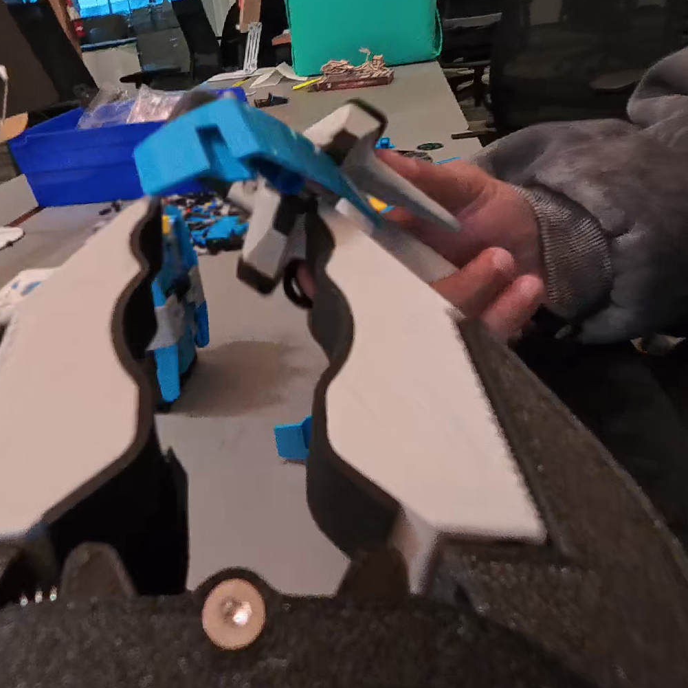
camera to the chair at [611, 23] distance pls
Answer in millimeters.
Answer: 1301 mm from the camera.
Range to the green bin at [361, 9] in millimeters?
Answer: I'd say 1386 mm.
Does the blue brick model at [179, 309] appear deeper in the image than the blue bin at [82, 159]? (Y/N)
Answer: N
So how far is the chair at [611, 23] from the green bin at [361, 9] in millimeters?
Answer: The distance is about 583 mm.
